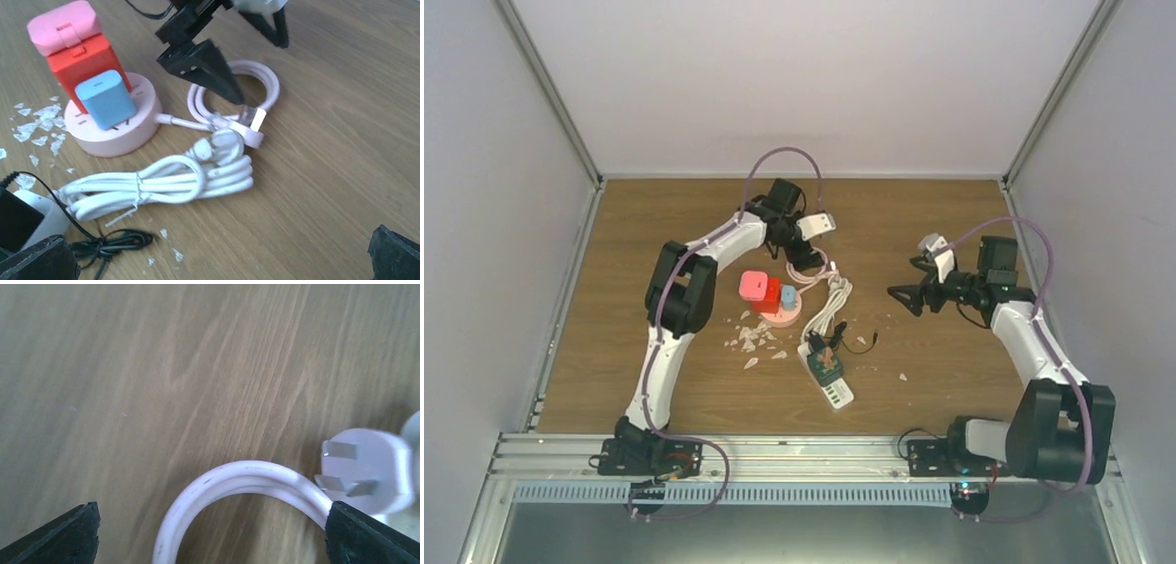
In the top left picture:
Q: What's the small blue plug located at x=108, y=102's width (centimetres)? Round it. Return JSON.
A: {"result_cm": 4}
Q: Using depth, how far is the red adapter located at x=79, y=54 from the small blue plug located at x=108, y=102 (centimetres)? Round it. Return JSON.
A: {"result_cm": 5}
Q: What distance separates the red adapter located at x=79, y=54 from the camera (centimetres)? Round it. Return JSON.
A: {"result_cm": 29}
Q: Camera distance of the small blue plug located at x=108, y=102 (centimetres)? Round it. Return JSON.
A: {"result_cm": 30}
